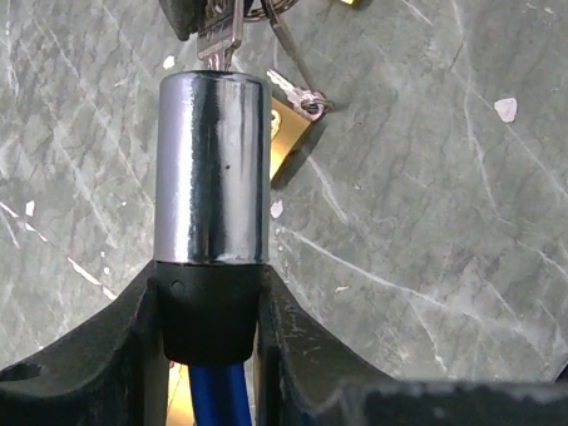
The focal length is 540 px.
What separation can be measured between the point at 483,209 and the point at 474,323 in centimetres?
4.7

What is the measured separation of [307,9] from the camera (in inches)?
10.05

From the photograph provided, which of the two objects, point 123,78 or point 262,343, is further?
point 123,78

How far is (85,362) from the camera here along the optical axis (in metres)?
0.078

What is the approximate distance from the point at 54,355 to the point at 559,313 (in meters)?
0.203

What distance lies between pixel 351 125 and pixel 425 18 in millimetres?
56

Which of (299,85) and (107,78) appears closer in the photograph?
(299,85)

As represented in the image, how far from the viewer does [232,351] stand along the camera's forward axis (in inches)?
4.51

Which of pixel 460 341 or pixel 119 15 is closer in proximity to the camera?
pixel 460 341

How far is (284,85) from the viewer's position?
0.256 m

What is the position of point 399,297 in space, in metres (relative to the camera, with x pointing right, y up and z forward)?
(0.049, -0.036, 0.239)

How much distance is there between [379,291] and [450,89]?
0.092 metres

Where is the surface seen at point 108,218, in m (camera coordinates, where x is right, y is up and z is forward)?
(-0.092, -0.003, 0.278)

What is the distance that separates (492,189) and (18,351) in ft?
0.837

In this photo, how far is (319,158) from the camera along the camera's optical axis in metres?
0.251

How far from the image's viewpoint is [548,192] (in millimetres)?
226

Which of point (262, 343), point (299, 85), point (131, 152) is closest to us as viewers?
point (262, 343)

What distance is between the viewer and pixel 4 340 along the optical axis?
0.292 m

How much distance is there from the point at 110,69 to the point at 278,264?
0.453ft

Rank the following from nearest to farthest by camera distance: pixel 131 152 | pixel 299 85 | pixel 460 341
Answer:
pixel 460 341
pixel 299 85
pixel 131 152

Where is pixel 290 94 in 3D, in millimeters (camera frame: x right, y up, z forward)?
(3, 56, 255)

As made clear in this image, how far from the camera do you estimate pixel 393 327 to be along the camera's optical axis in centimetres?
23.9

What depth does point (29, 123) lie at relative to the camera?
294 mm
